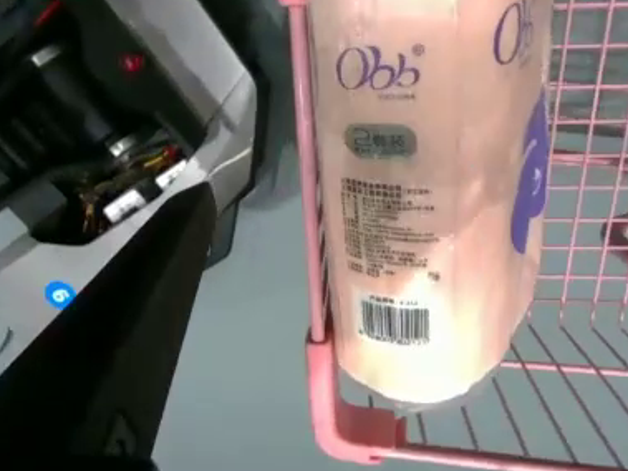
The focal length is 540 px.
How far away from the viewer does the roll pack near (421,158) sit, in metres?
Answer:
about 0.181 metres
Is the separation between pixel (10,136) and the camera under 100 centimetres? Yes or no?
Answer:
yes
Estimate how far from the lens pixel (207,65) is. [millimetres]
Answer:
about 685 millimetres
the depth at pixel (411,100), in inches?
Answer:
about 6.8 inches
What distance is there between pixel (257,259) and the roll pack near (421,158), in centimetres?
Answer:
about 74.0 centimetres
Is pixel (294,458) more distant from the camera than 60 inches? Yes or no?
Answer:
no
